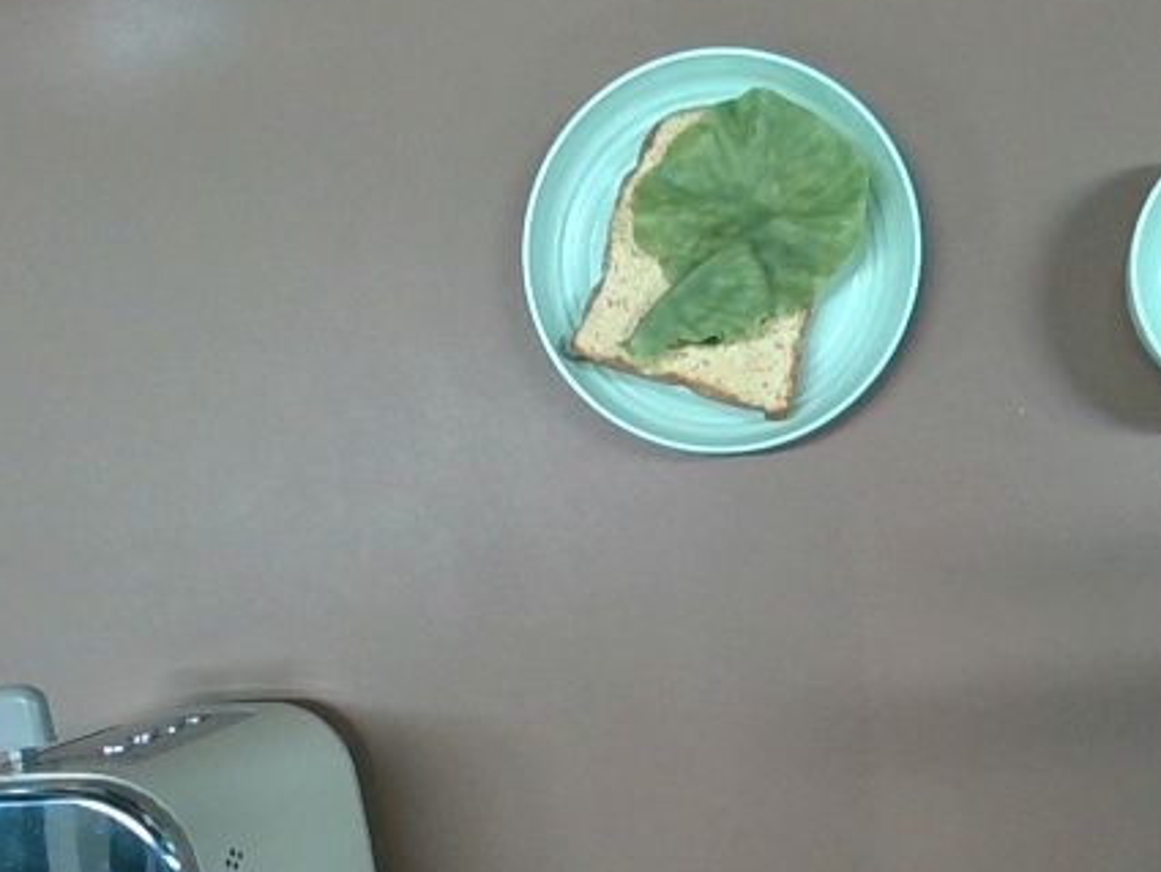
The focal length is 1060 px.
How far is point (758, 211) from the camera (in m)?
0.528
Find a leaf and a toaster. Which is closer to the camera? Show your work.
Leaf: at (749, 209), depth ≈ 52.8 cm
Toaster: at (124, 865), depth ≈ 41.1 cm
Comparison: 41.1 < 52.8
Answer: toaster
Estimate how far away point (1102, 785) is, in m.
0.562
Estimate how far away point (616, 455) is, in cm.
56.6
